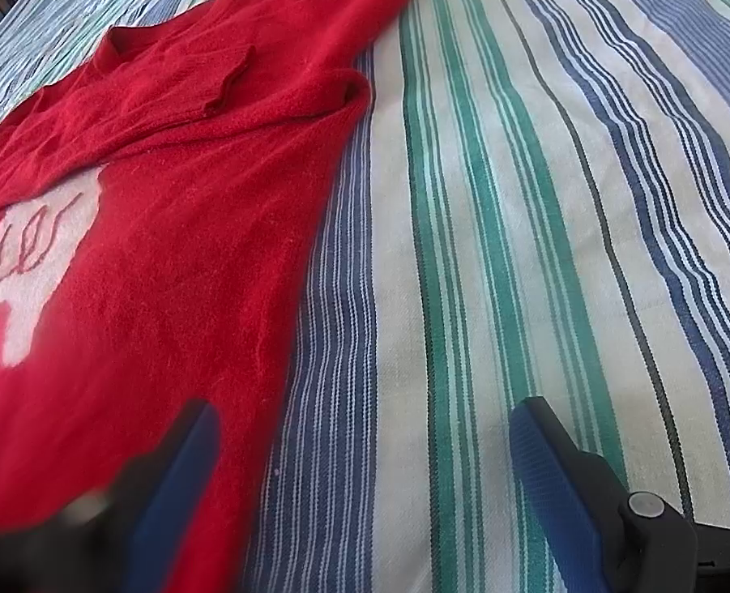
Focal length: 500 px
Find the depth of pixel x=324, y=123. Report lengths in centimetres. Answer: Close to 20.3 cm.
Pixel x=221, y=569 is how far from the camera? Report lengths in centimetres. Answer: Close to 11.4 cm.
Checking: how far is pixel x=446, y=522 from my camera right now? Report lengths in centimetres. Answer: Looks like 11.2 cm.
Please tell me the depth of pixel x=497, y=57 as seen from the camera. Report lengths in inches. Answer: Estimated at 8.4 in.
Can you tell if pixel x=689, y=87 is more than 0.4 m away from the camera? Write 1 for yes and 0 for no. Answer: 0
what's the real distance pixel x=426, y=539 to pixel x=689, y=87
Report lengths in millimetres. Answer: Estimated: 199 mm.
